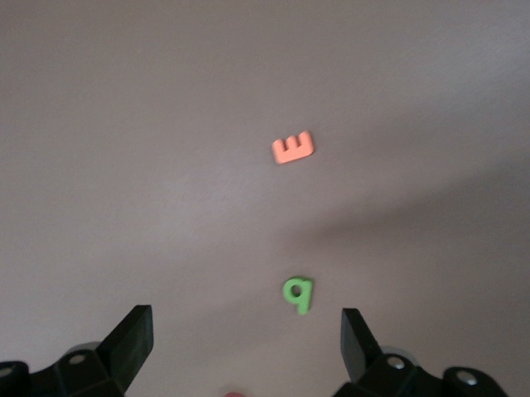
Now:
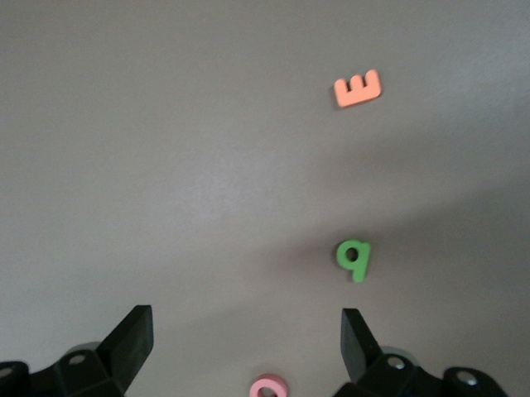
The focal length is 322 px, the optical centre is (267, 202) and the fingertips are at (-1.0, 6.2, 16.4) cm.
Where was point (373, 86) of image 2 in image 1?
[306, 145]
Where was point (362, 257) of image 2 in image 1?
[305, 293]
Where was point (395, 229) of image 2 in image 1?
[332, 268]
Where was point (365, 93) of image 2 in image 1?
[300, 152]
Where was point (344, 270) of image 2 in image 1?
[290, 304]
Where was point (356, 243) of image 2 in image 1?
[299, 281]
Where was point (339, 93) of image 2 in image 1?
[278, 151]
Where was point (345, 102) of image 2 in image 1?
[283, 160]
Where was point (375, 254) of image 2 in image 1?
[316, 290]
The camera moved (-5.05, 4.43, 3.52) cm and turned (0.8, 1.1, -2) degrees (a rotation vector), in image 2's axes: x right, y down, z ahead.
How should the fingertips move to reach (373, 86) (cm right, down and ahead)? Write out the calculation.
In image 1: (306, 145)
Lens distortion: small
With the camera's turn undone = (306, 145) rotated by (-0.8, -1.1, 2) degrees = (302, 151)
Shift in x = 302 − 373 = -71 px
Pixels from centre = 302 − 267 = 35 px
Depth = (focal length × move right − pixels from centre × move ahead) / shift = (322 × (-5.05) − 35 × 3.52) / (-71) = (-1626.1 − 123.2) / (-71) = -1749.3 / (-71) = 24.6 cm
Right of the camera = (x − centre x) × depth / focal length = (373 − 267) × 24.6 / 322 = 8.1 cm
Down from the camera = (y − centre y) × depth / focal length = (86 − 202) × 24.6 / 322 = -8.9 cm
From the fingertips = (right, down, depth) − fingertips = (8.1, -8.9, 24.6) − (-1.0, 6.2, 16.4) = (9.1, -15.1, 8.2) cm
Between the fingers? no
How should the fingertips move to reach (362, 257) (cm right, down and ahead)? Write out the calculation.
In image 1: (305, 293)
Lens distortion: small
With the camera's turn undone = (305, 293) rotated by (-0.8, -1.1, 2) degrees = (296, 299)
Shift in x = 296 − 362 = -66 px
Pixels from centre = 296 − 267 = 29 px
Depth = (focal length × move right − pixels from centre × move ahead) / shift = (322 × (-5.05) − 29 × 3.52) / (-66) = (-1626.1 − 102.08) / (-66) = -1728.18 / (-66) = 26.2 cm
Right of the camera = (x − centre x) × depth / focal length = (362 − 267) × 26.2 / 322 = 7.7 cm
Down from the camera = (y − centre y) × depth / focal length = (257 − 202) × 26.2 / 322 = 4.5 cm
From the fingertips = (right, down, depth) − fingertips = (7.7, 4.5, 26.2) − (-1.0, 6.2, 16.4) = (8.7, -1.7, 9.8) cm
Between the fingers? no
